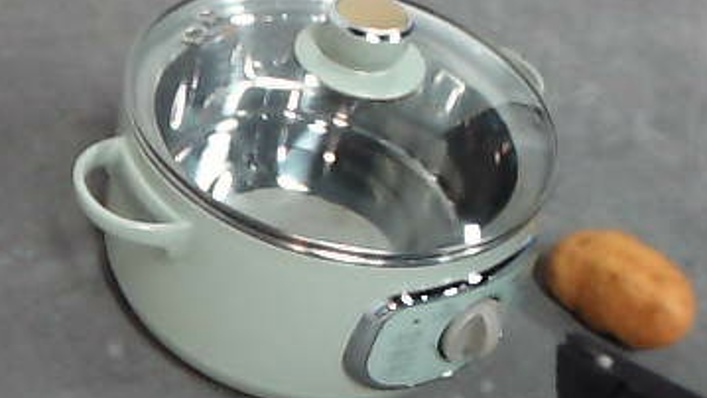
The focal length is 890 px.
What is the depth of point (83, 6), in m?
0.751
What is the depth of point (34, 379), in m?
0.486
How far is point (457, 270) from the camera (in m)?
0.422
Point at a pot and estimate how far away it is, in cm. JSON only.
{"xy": [284, 288], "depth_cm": 41.6}
